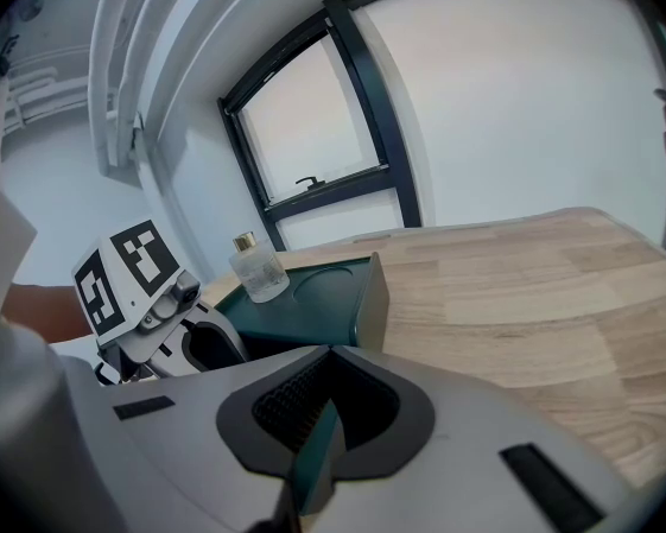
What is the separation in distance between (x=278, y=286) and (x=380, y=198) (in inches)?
27.09

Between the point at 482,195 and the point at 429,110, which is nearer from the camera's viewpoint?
the point at 429,110

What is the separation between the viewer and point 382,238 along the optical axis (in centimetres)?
49.0

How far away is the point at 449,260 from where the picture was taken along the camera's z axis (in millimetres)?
290

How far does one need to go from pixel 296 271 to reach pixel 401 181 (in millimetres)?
577

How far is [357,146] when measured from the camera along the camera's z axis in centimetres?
69.8

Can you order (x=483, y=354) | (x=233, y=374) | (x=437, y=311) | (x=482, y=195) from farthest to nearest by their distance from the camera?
1. (x=482, y=195)
2. (x=437, y=311)
3. (x=483, y=354)
4. (x=233, y=374)

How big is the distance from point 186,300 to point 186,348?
0.141 ft

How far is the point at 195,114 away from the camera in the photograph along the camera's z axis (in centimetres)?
67.2

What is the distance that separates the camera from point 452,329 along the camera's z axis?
0.583 feet

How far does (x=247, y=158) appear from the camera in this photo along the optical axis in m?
0.92

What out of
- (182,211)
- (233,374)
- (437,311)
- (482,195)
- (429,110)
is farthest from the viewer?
(182,211)

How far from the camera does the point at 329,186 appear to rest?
0.83 meters

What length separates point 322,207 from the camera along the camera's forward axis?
927 mm

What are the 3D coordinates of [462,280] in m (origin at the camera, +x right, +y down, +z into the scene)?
(0.193, 0.024, 0.234)

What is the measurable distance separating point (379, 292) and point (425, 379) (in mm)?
147

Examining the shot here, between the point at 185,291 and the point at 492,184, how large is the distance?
926 millimetres

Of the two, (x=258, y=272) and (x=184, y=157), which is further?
(x=184, y=157)

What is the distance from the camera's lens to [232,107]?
0.75 m

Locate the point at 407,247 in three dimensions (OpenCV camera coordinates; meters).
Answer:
(0.171, -0.042, 0.391)

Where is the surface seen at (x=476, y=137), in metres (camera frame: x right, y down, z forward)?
(0.544, -0.481, 0.467)

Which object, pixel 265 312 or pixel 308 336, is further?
pixel 265 312

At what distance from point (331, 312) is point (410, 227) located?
0.66 meters
